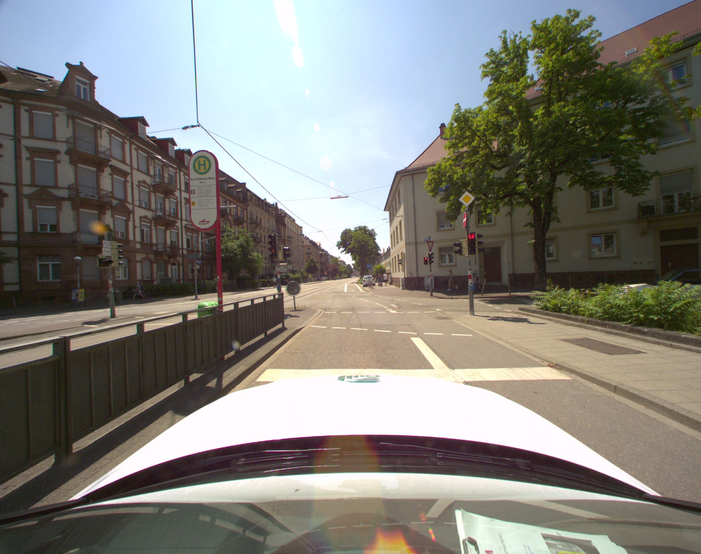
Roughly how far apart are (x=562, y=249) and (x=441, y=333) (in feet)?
54.9

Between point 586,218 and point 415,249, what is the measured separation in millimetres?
11612

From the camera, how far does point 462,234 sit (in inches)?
844

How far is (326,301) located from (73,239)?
21.6 m

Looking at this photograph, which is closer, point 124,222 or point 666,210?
point 666,210

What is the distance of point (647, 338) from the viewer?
5.16 m

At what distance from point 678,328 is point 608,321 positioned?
1.11 metres

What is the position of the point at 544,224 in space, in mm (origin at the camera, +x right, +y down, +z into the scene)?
(11301, -3000, 15727)

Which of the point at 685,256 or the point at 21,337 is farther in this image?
the point at 685,256

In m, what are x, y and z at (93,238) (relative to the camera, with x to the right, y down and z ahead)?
(-22.09, -3.06, 22.12)

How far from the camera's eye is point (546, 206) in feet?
50.2

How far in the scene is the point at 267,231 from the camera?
61901 millimetres

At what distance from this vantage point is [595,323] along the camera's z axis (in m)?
6.47

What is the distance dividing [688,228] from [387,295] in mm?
17596

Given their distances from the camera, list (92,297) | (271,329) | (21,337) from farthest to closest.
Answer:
(92,297), (21,337), (271,329)

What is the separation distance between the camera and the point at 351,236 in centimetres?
5977

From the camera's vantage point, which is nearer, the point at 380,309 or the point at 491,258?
the point at 380,309

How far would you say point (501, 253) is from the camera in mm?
20600

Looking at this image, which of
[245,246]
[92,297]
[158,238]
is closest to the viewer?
[92,297]

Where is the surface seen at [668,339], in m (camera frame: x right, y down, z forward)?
(5.86, 1.18, 4.92)

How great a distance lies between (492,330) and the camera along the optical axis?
23.3 ft

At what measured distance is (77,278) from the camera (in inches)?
737

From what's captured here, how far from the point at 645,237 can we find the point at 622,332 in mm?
15573
